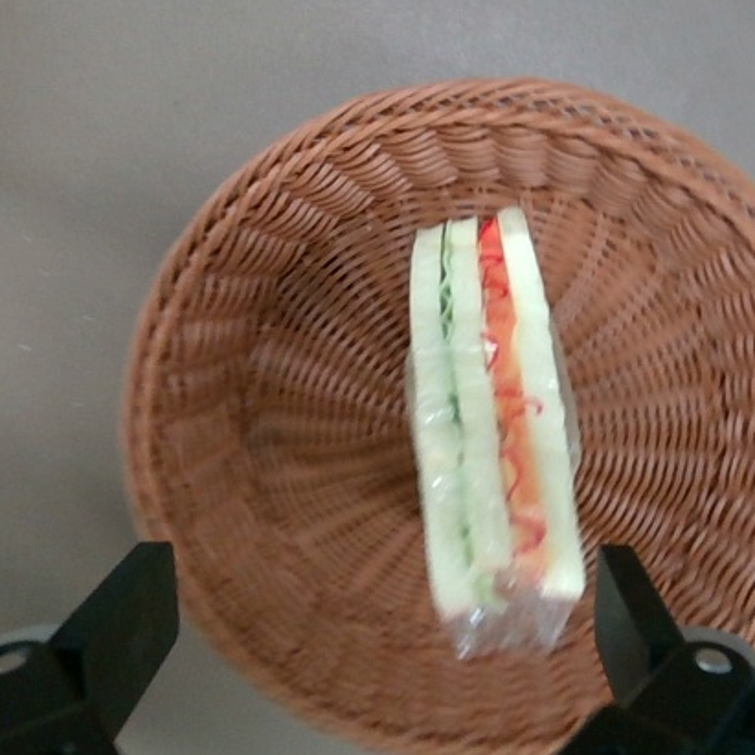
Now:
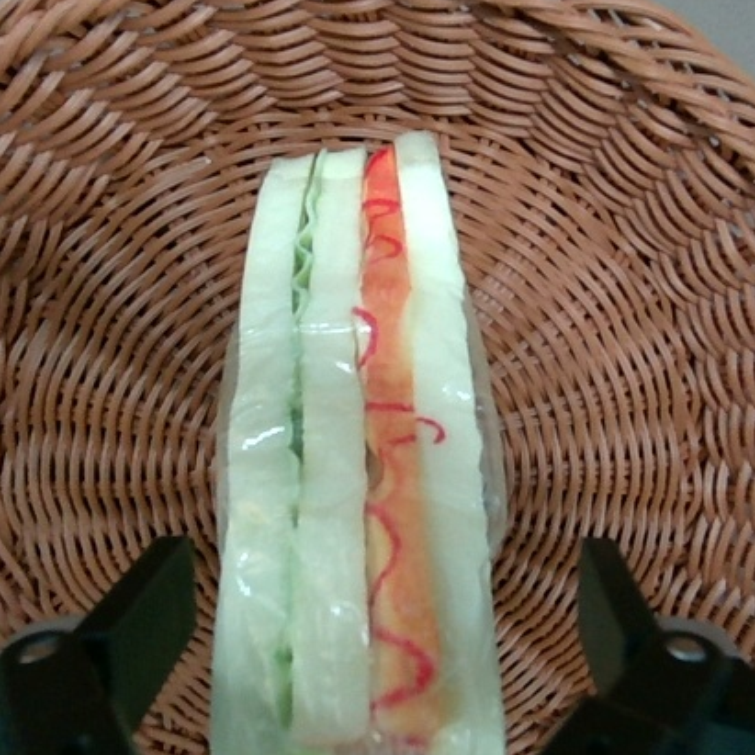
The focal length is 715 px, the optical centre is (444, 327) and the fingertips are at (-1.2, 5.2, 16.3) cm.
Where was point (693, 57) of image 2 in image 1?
[696, 156]
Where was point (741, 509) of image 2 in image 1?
[751, 447]
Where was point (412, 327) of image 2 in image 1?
[518, 344]
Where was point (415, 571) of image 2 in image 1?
[530, 485]
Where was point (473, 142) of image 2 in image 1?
[548, 203]
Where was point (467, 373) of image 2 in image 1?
[553, 370]
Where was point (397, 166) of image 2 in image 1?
[500, 233]
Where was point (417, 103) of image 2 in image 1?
[509, 180]
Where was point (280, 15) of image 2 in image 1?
[420, 143]
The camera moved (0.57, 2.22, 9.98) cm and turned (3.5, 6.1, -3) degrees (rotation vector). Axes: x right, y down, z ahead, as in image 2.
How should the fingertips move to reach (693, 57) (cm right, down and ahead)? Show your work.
Match in image 1: (696, 156)
Lens distortion: small
With the camera's turn undone = (696, 156) rotated by (-3.5, -6.1, 3) degrees = (618, 217)
Shift in y = 217 - 57 = 160 px
Pixels from centre = 217 - 327 = -110 px
Depth = (focal length · move down - pixels from centre · move ahead) / shift = (715 · 2.22 - (-110) · 9.98) / 160 = (1587.3 - (-1097.8)) / 160 = 2685.1 / 160 = 16.8 cm
Right of the camera = (x - centre x) · depth / focal length = (693 - 444) · 16.8 / 715 = 5.9 cm
Down from the camera = (y - centre y) · depth / focal length = (57 - 327) · 16.8 / 715 = -6.3 cm
Offset = (right, down, depth) - fingertips = (5.9, -6.3, 16.8) - (-1.2, 5.2, 16.3) = (7.1, -11.5, 0.5) cm
Is that point where the fingertips would close? no
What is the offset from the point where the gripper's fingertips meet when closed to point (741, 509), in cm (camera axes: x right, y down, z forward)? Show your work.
Match in image 1: (751, 447)
Lens distortion: small
With the camera's turn undone = (751, 447) rotated by (-3.5, -6.1, 3) degrees = (660, 501)
Shift in x = 660 - 741 = -81 px
Pixels from centre = 660 - 444 = 216 px
Depth = (focal length · move right - pixels from centre · move ahead) / shift = (715 · 0.57 - 216 · 9.98) / (-81) = (407.55 - 2155.68) / (-81) = -1748.13 / (-81) = 21.6 cm
Right of the camera = (x - centre x) · depth / focal length = (741 - 444) · 21.6 / 715 = 9.0 cm
Down from the camera = (y - centre y) · depth / focal length = (509 - 327) · 21.6 / 715 = 5.5 cm
Offset = (right, down, depth) - fingertips = (9.0, 5.5, 21.6) - (-1.2, 5.2, 16.3) = (10.2, 0.3, 5.3) cm
Is that point where the fingertips would close? no
